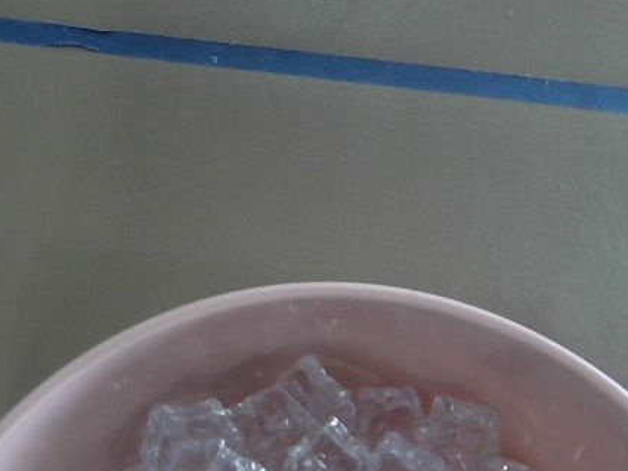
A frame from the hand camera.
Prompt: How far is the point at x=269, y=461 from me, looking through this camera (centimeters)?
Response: About 20.3 centimeters.

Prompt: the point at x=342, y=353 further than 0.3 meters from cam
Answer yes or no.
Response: No

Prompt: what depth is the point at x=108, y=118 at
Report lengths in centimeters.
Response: 26.0 centimeters from the camera.

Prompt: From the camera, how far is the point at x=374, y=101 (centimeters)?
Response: Around 26.8 centimeters.

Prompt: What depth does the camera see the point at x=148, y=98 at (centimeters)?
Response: Its depth is about 26.3 centimeters.

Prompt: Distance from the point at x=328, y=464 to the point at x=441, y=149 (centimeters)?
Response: 12.7 centimeters or so.

